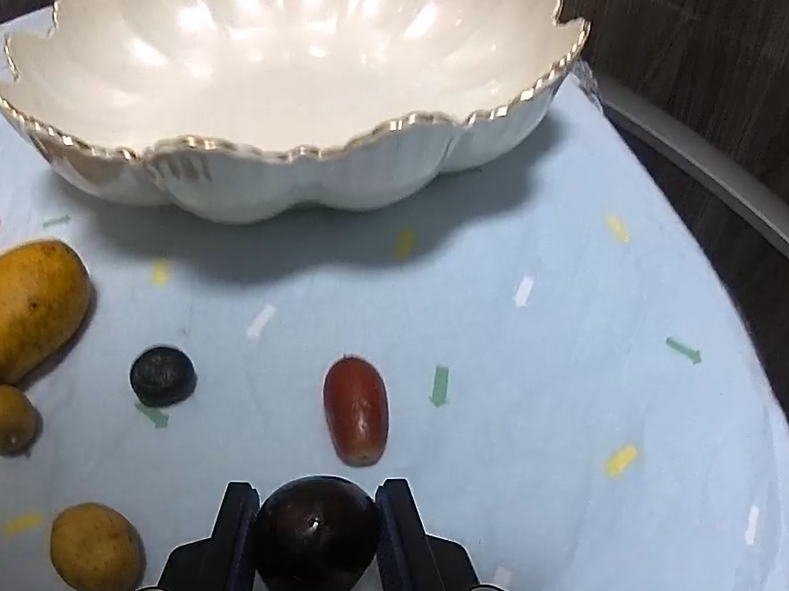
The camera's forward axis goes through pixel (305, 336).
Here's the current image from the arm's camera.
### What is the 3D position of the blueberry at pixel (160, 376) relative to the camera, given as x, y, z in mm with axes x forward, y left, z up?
172, 49, -8

